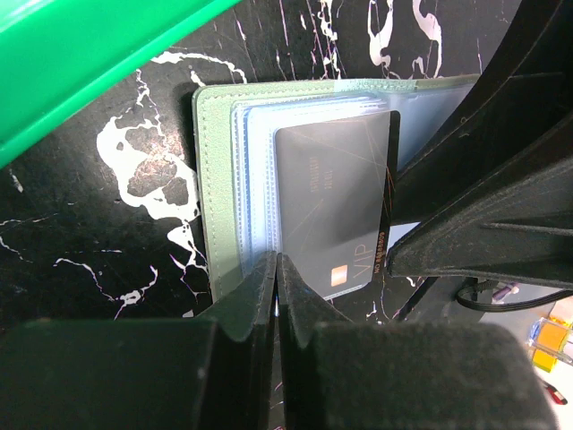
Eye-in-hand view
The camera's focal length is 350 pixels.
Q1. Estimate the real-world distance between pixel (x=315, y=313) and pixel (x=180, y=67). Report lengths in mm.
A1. 88 millimetres

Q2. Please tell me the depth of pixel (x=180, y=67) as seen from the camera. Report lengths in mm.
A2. 113 millimetres

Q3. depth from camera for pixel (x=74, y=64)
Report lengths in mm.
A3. 65 millimetres

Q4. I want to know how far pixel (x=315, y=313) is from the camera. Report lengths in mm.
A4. 82 millimetres

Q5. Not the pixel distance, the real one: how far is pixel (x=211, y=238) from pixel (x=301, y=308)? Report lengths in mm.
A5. 58 millimetres

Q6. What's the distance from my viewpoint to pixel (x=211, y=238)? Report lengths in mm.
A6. 132 millimetres

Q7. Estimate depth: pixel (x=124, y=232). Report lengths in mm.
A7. 115 millimetres

